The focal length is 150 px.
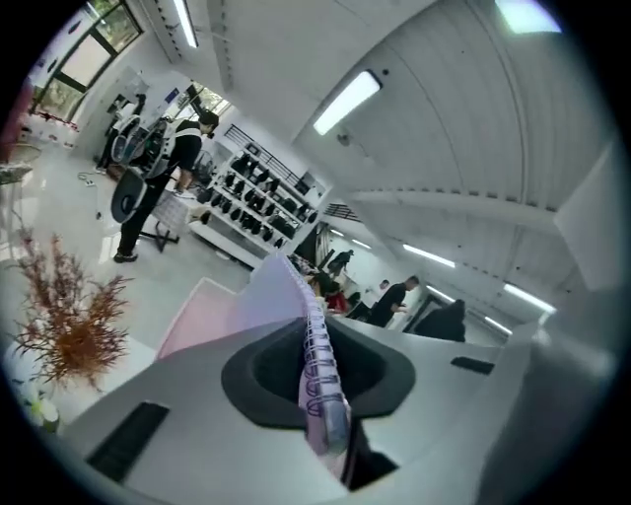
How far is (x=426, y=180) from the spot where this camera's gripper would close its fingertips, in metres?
2.387

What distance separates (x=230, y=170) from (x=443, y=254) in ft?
15.687

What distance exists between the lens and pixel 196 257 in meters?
1.968

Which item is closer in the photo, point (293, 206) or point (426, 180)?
point (426, 180)

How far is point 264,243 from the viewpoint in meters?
2.839

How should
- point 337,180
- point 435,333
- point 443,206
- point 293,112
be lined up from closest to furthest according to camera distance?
1. point 435,333
2. point 443,206
3. point 293,112
4. point 337,180

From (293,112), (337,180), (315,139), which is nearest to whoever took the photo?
(293,112)

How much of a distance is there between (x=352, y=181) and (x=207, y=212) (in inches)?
116.92

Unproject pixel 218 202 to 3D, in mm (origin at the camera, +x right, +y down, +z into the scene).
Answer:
(-1656, -800, 2263)

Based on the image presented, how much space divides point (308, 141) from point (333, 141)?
0.746m

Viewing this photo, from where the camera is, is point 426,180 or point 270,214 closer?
point 426,180

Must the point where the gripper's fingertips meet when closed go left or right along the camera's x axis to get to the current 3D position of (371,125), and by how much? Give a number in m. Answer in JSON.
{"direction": "right", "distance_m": 0.713}

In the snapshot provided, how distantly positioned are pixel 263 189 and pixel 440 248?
12.828 ft

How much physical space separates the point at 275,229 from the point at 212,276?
1.422m

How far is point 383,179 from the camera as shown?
2310mm

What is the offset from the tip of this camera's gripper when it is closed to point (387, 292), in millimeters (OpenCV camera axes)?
(1230, 680, 2166)

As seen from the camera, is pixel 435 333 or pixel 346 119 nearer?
pixel 435 333

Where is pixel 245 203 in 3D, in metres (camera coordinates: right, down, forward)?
(-1.213, -0.807, 2.465)

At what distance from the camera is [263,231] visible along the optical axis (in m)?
2.790

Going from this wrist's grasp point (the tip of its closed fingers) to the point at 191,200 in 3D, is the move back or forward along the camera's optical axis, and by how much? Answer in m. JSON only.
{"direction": "forward", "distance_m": 1.466}

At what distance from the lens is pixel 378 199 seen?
2.736m

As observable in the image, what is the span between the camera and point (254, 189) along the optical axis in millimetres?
2425

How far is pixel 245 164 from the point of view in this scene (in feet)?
7.396

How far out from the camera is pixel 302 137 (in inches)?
104.82

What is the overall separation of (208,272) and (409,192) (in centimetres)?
336.7

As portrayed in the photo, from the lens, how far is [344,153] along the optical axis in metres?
2.374

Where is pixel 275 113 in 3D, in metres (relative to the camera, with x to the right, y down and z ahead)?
(-0.749, -2.648, 2.269)
